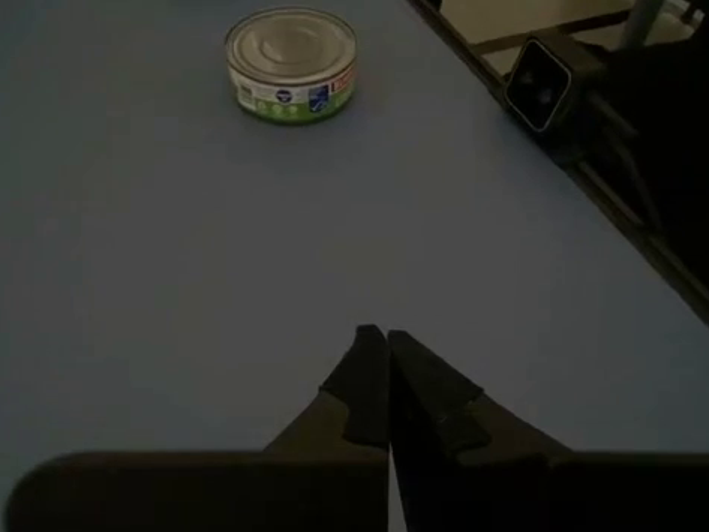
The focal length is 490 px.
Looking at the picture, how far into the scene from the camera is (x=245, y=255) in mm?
260

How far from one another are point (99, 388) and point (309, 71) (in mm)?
211

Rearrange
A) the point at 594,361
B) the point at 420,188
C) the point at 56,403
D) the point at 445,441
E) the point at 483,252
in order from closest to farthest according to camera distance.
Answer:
1. the point at 445,441
2. the point at 56,403
3. the point at 594,361
4. the point at 483,252
5. the point at 420,188

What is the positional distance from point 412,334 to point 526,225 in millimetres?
100

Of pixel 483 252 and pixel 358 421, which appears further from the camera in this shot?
pixel 483 252

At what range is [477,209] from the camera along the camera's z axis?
28.5cm

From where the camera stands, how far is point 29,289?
243 millimetres

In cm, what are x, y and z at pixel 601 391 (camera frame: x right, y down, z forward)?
(11.6, 5.9, 22.7)

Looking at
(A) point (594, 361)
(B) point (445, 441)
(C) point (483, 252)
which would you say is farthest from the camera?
(C) point (483, 252)

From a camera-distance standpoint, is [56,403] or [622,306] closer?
[56,403]

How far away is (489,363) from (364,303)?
0.067 m

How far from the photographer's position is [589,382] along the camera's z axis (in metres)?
0.229

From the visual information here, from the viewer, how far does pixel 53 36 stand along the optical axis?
0.358 m

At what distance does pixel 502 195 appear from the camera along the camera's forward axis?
29.2 cm

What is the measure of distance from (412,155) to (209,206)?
0.128 m

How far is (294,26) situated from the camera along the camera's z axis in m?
0.319

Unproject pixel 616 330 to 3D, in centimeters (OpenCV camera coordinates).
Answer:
(13.3, 3.3, 24.5)

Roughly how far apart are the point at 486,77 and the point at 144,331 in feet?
0.923

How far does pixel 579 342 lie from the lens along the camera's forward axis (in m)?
0.241

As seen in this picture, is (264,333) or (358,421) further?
(264,333)

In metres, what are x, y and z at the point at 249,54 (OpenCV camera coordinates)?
(-0.065, -0.131, 0.300)

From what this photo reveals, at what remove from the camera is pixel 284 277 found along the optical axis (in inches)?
9.99

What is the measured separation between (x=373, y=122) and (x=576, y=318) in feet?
0.571
